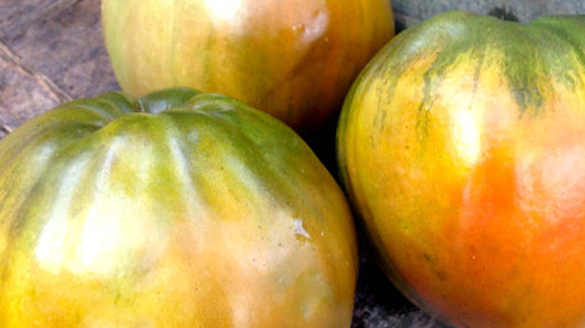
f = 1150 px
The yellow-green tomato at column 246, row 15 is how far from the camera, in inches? 13.4 inches, roughly.
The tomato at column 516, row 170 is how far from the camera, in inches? 11.0 inches, roughly.
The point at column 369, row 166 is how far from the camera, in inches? 11.9 inches, roughly.
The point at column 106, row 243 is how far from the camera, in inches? 10.3 inches, roughly.
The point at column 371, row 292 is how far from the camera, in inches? 14.0 inches, roughly.
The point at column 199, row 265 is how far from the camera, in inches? 10.5 inches, roughly.
